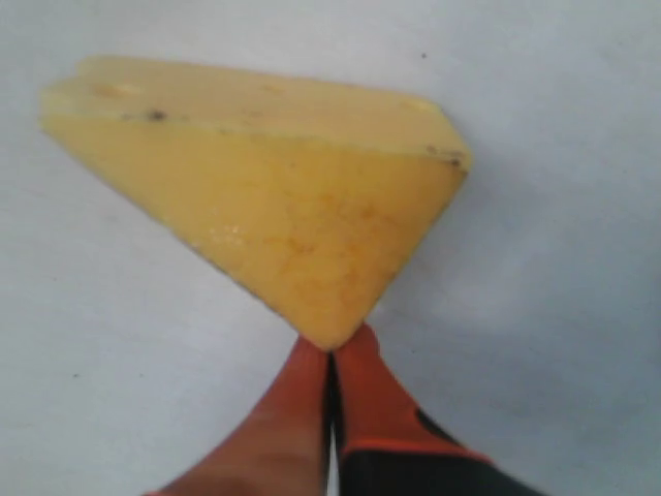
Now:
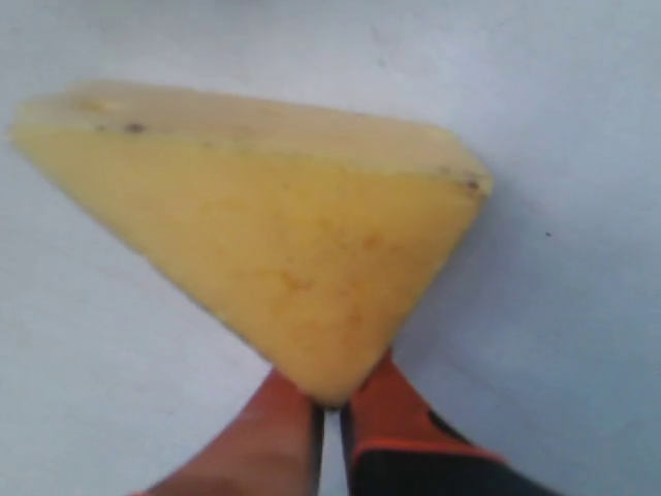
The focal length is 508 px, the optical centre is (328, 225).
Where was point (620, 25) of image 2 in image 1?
out of view
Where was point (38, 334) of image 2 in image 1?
out of view
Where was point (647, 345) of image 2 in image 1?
[550, 180]
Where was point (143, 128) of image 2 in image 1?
moved
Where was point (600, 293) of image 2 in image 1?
[502, 127]
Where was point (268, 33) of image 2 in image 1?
out of view
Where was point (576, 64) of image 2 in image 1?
out of view
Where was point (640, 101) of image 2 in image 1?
out of view
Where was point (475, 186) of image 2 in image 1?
moved
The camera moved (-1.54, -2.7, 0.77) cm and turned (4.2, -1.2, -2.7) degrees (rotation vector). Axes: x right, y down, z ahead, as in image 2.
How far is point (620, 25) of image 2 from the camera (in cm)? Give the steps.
Match in image 1: out of view, so can't triangulate
Estimated depth ≈ 9.0 cm
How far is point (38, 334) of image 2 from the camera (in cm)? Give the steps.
Match in image 1: out of view, so can't triangulate
Estimated depth ≈ 10.5 cm
